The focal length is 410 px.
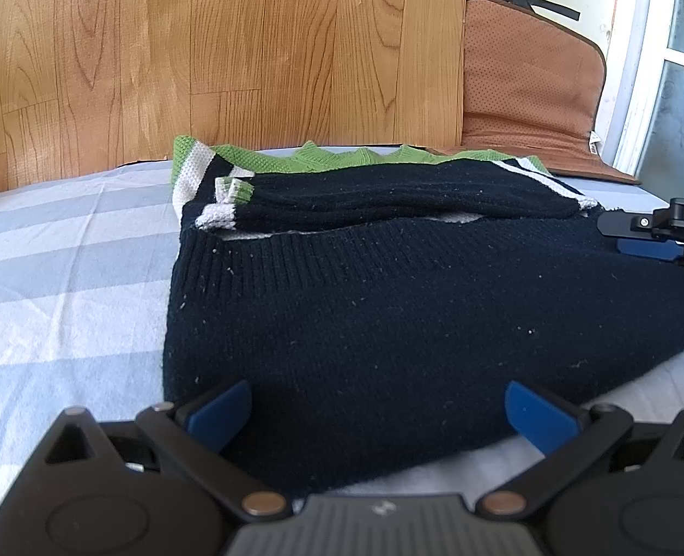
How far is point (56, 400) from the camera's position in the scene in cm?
14.4

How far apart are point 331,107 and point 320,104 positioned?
0.014 metres

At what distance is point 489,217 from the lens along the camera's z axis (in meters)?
0.283

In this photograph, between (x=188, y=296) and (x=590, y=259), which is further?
(x=590, y=259)

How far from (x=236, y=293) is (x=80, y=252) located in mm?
156

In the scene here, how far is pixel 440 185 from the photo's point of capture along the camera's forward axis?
304 millimetres

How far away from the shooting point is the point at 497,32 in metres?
0.461

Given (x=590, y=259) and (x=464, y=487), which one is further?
(x=590, y=259)

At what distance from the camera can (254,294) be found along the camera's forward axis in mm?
181

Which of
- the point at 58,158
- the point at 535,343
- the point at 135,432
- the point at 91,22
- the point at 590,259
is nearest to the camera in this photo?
the point at 135,432

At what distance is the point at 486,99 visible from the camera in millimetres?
505

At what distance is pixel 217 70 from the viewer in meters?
0.414

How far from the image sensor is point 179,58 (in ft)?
1.286

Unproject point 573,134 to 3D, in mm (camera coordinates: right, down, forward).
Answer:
(381, -245, 571)

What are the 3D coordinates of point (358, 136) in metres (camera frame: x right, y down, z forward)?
(0.019, -0.181, 0.501)

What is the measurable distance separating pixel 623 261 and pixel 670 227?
4.4 centimetres

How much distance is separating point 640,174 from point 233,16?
2.172 feet

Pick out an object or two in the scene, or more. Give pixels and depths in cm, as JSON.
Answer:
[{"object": "blue-and-white striped bedsheet", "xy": [47, 295], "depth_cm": 20.4}, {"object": "wood-pattern panel", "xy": [210, 22], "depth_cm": 38.0}, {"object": "dark navy knit sweater", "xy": [401, 311], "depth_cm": 17.6}]
